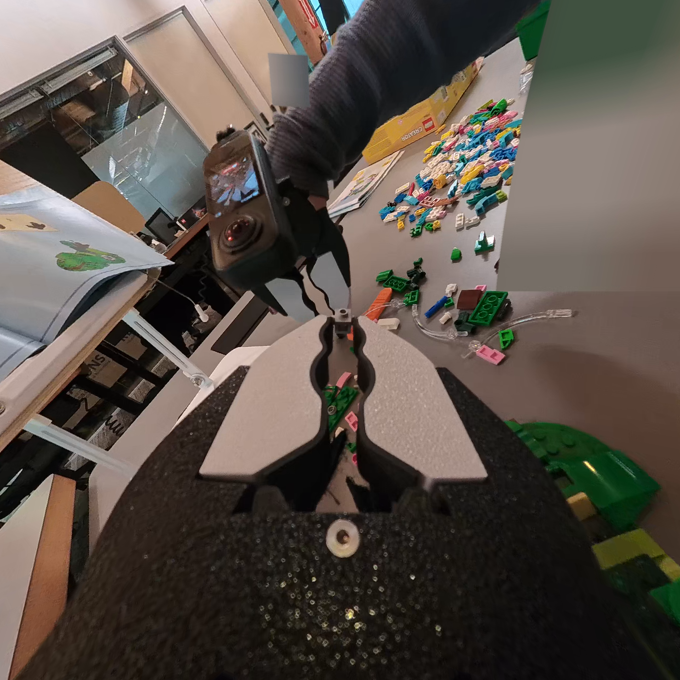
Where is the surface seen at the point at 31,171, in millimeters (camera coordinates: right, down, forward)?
(-1170, -640, 1083)

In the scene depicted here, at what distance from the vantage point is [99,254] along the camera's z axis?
28.4 centimetres

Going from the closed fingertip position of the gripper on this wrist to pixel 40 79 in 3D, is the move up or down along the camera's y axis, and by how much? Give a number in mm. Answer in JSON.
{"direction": "up", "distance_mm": 2365}

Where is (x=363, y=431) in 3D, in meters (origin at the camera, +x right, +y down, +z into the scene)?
(0.006, 0.023, 0.073)

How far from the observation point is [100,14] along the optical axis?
281.7 centimetres

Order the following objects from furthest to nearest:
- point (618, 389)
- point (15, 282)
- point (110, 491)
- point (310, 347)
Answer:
point (110, 491)
point (15, 282)
point (618, 389)
point (310, 347)

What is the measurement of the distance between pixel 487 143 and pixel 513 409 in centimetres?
39.4

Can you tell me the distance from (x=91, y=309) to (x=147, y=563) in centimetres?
28.6

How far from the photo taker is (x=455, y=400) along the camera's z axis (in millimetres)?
82

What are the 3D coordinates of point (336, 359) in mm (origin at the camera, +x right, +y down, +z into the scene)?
(-3, 20, 287)

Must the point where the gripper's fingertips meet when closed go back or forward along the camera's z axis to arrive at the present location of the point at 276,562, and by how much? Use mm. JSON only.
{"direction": "back", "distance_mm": 97}

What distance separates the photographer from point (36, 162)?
108.1 cm

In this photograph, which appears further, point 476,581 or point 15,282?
point 15,282

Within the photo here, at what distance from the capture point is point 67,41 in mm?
2686

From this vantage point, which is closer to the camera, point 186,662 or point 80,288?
point 186,662

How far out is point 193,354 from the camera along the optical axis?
557mm

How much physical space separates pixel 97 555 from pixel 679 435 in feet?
0.649

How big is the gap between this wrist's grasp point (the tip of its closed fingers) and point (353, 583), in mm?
110

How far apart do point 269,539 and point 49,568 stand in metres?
0.406

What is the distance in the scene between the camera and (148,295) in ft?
4.742

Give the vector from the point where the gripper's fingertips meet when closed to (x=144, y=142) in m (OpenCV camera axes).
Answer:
(-2.192, -2.199, 3.052)

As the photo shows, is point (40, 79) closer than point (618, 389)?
No

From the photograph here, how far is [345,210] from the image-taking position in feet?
1.864

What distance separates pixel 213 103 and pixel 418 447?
194.00 inches

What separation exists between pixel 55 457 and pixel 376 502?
8.884ft

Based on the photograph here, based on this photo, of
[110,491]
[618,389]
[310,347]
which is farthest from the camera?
[110,491]

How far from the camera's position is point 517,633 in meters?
0.040
